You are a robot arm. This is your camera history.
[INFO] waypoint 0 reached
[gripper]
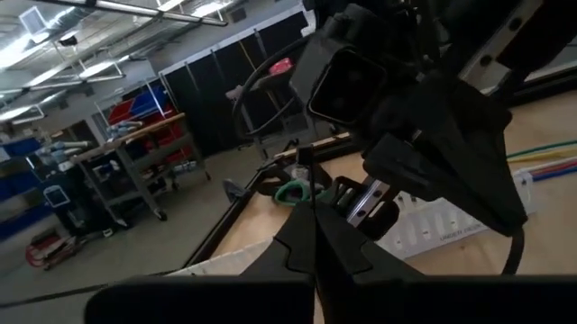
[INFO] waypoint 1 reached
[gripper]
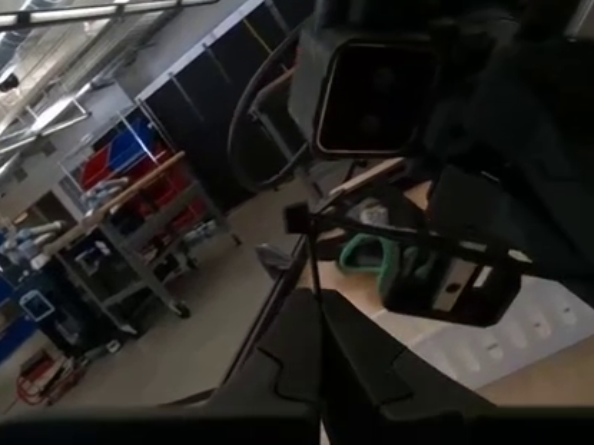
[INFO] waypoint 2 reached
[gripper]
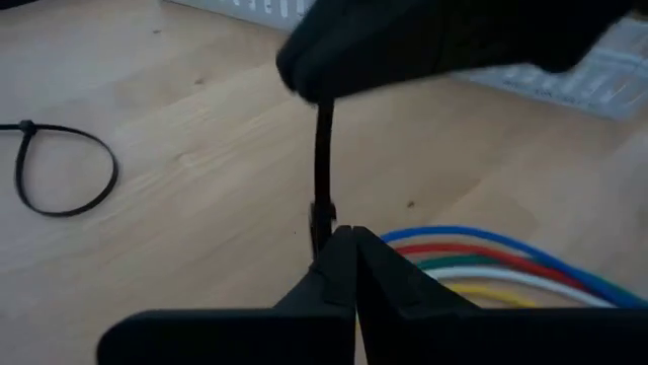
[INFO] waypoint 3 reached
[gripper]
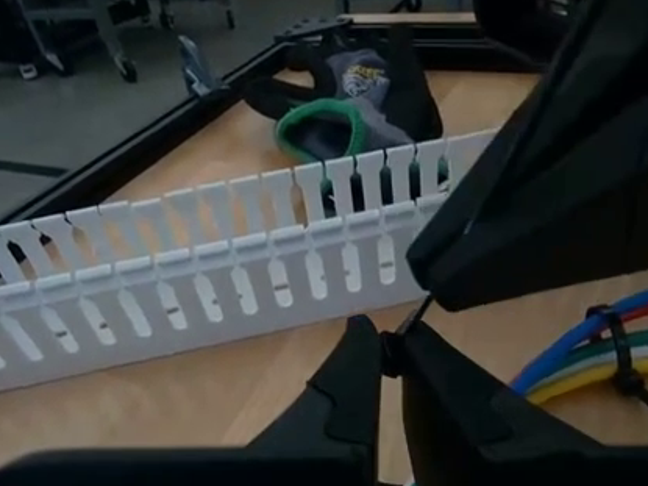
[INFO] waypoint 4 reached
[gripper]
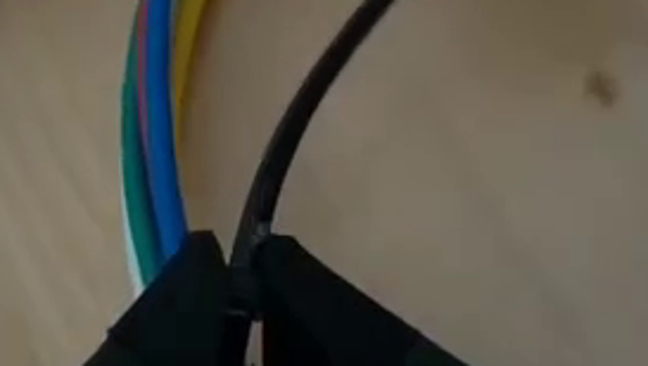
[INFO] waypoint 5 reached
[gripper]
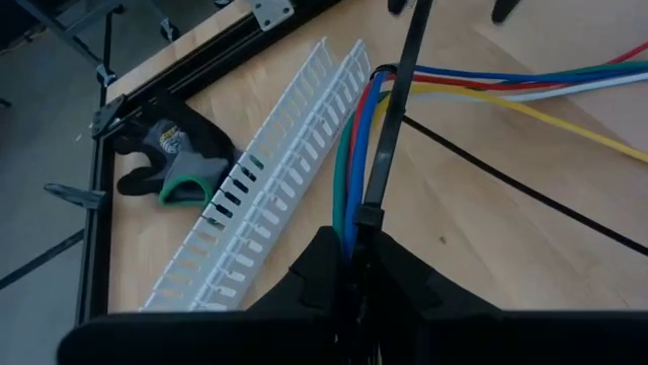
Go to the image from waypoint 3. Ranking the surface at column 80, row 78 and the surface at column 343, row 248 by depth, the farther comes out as the surface at column 80, row 78.
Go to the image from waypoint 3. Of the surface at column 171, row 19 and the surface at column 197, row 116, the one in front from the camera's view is the surface at column 197, row 116.
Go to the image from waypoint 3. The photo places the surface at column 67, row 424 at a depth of 0.2 meters.
